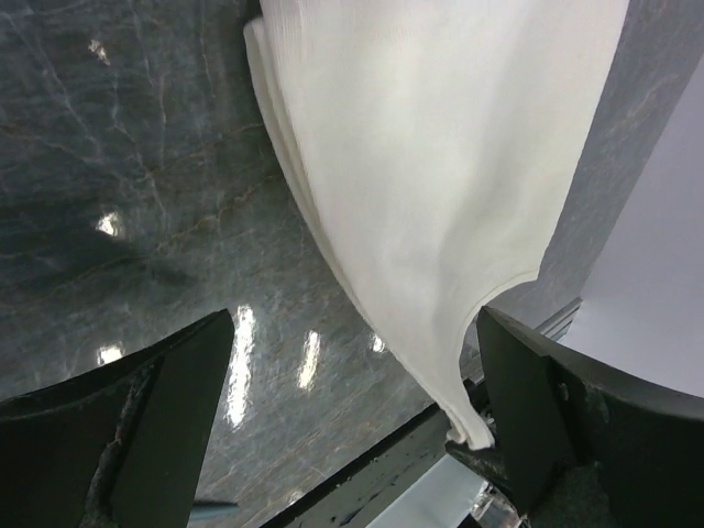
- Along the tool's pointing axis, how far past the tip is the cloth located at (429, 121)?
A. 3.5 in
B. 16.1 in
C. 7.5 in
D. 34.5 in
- A. 3.5 in
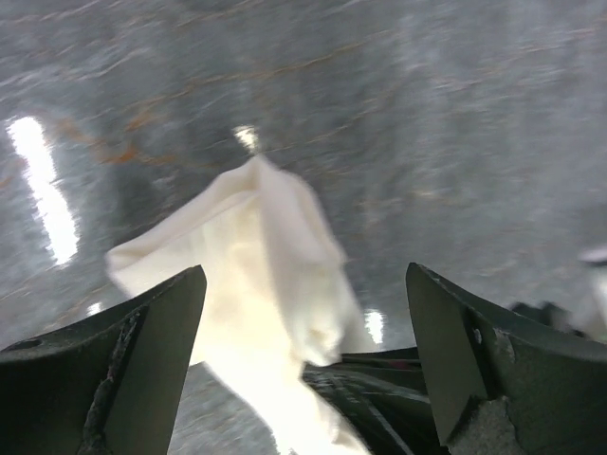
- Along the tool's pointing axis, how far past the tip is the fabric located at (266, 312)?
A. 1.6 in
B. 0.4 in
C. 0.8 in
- B. 0.4 in
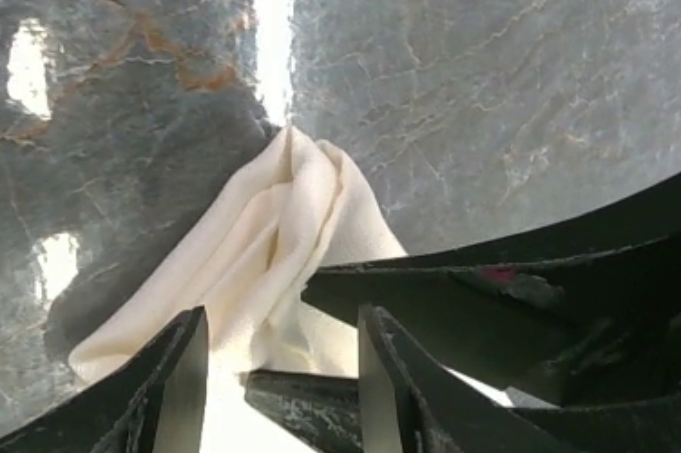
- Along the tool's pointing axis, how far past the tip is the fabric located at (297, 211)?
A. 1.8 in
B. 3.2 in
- A. 1.8 in
